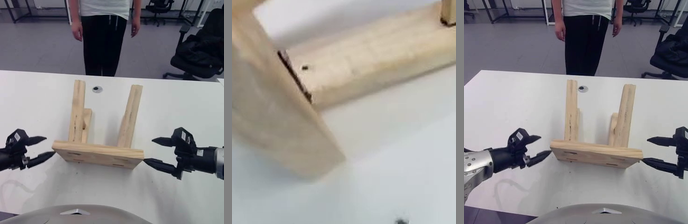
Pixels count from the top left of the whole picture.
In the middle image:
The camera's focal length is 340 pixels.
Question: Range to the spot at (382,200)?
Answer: approx. 18 cm

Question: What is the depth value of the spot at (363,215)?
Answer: approx. 18 cm

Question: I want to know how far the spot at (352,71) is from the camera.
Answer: approx. 20 cm

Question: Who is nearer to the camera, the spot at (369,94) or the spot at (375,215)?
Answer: the spot at (375,215)

